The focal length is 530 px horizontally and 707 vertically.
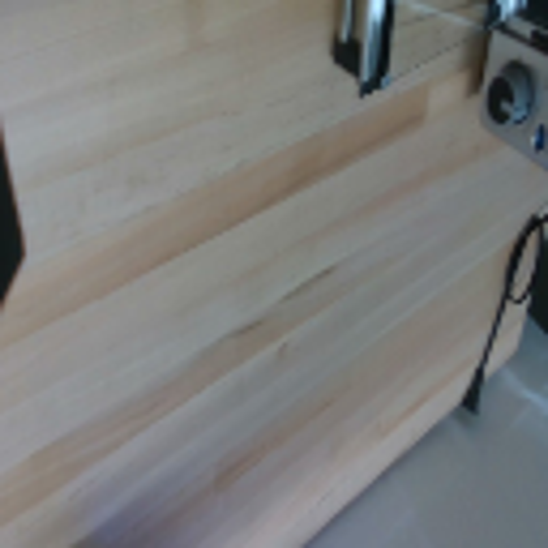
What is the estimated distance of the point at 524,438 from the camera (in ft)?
2.71

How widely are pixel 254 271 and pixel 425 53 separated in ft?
0.67

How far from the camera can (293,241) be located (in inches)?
18.24

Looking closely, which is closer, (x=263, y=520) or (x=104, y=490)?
(x=104, y=490)

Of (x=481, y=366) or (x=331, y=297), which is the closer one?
(x=331, y=297)

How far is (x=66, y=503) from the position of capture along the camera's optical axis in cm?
40.9

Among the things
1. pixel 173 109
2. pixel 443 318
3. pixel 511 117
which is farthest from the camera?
pixel 443 318

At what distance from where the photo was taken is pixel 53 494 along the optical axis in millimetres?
398

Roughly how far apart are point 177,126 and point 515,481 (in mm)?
672

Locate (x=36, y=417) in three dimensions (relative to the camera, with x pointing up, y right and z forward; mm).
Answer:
(-74, -163, 366)

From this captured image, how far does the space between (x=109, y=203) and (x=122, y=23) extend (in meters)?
0.08

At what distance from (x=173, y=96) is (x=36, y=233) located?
106 mm

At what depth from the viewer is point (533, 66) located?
0.47 m

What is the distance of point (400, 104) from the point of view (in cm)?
48.5

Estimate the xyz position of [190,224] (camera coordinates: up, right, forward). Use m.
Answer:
(0.026, -0.062, 0.388)

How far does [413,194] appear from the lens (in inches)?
21.77

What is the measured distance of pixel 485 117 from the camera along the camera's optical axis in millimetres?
505

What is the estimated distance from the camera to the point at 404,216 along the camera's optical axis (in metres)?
0.56

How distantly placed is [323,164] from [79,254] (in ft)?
0.68

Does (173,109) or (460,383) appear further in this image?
(460,383)

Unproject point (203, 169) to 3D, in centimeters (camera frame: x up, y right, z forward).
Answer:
(5.5, -5.1, 37.7)

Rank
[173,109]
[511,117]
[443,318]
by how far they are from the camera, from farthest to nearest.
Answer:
[443,318]
[511,117]
[173,109]
